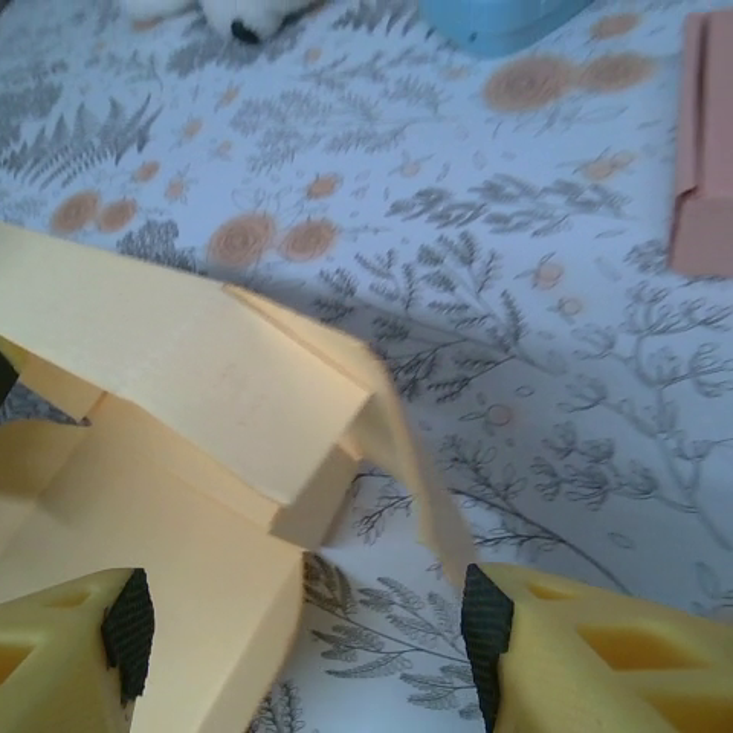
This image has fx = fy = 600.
Swinging the camera right or left would put the small blue container seen at (490, 29) farther from the centre of view. Which is it? Answer: left
Someone sharing the camera's viewpoint is told to glance toward the small pink box seen at (729, 217). With 12 o'clock straight ahead, should they glance nearer 9 o'clock or 3 o'clock? Answer: 3 o'clock
